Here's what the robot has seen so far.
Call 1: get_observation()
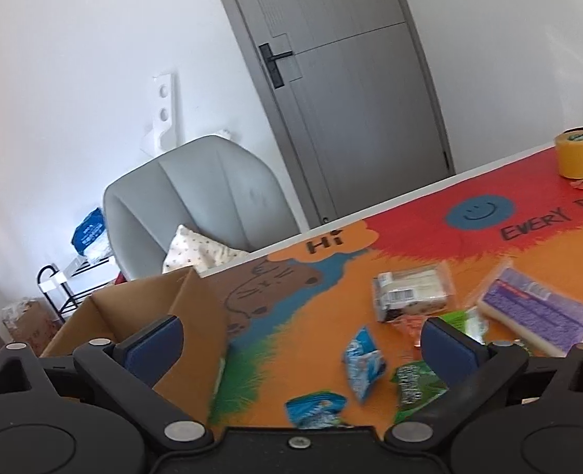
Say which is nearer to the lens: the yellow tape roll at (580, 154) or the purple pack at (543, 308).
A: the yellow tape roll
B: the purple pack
B
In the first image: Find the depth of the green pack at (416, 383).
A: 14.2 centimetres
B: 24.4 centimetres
B
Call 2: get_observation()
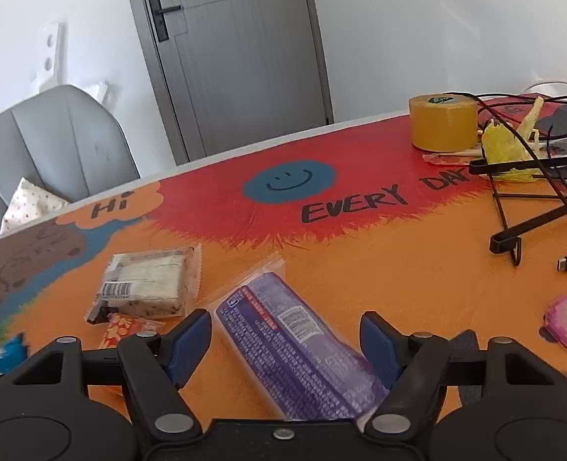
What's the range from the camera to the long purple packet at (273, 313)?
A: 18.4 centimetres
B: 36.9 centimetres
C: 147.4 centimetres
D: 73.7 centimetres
A
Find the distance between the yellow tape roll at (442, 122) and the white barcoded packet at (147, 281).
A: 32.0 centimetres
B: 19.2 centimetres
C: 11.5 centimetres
A
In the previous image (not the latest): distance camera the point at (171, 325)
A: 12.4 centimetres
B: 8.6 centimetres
A
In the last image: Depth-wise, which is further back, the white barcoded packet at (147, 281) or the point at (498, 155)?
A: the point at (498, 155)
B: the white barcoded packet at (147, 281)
A
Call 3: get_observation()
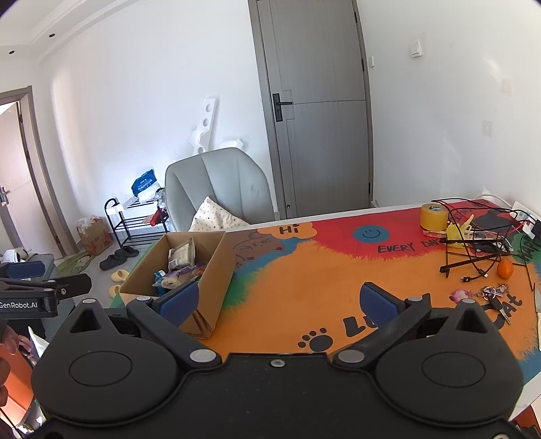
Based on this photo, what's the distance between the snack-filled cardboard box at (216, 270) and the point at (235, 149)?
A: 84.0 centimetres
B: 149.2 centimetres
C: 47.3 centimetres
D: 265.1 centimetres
A
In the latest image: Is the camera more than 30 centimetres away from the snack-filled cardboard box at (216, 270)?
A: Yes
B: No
A
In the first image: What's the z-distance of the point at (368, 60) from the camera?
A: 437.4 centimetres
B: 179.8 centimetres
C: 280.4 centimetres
B
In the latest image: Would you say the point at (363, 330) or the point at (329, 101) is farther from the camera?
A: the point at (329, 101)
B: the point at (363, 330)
A
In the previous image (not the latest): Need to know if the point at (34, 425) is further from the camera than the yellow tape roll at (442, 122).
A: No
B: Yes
A
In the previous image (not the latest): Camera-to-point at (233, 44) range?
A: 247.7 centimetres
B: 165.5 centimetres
B
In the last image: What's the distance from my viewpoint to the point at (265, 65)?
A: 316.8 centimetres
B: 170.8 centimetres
B
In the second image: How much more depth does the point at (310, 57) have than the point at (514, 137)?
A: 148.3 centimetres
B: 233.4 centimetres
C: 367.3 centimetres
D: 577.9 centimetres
A
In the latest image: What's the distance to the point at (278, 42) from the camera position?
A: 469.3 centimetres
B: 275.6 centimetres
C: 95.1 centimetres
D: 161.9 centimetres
D
